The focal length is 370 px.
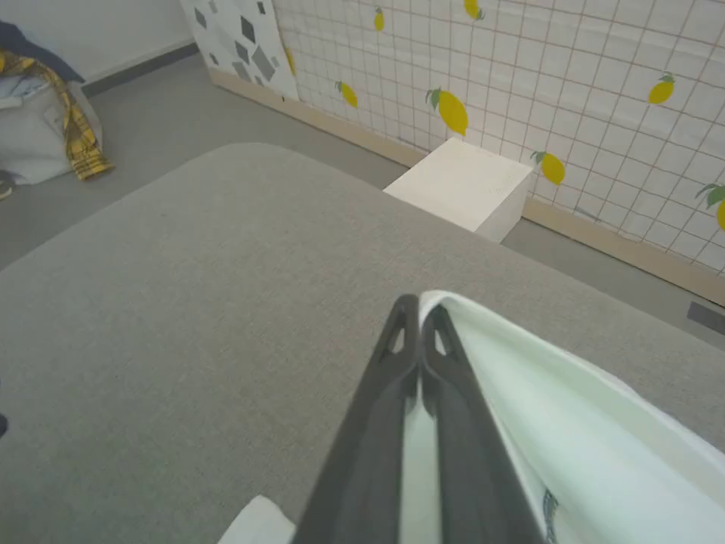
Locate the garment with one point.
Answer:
[601, 453]

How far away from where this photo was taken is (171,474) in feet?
0.845

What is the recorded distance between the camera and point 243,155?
53.7cm

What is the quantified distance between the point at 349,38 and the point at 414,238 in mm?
771

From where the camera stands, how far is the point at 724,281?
2.068 feet

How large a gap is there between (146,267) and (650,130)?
2.517ft

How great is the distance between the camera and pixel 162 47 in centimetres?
170.6

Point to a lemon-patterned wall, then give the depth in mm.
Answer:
(601,90), 599 mm

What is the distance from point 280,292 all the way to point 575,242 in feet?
2.479

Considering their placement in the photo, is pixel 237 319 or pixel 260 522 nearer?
pixel 260 522

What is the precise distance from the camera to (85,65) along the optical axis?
156.4 centimetres

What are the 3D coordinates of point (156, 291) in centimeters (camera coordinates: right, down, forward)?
(-18.8, 1.8, 36.5)

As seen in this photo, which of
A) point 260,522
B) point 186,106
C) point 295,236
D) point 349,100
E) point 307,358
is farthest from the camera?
point 186,106

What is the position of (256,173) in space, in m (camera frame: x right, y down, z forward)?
(-0.135, -0.127, 0.497)

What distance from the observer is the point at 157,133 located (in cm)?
135.3

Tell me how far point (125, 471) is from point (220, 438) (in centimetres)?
6.4

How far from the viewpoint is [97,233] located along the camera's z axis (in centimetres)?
44.8

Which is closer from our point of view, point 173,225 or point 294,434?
point 294,434

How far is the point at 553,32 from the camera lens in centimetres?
59.9
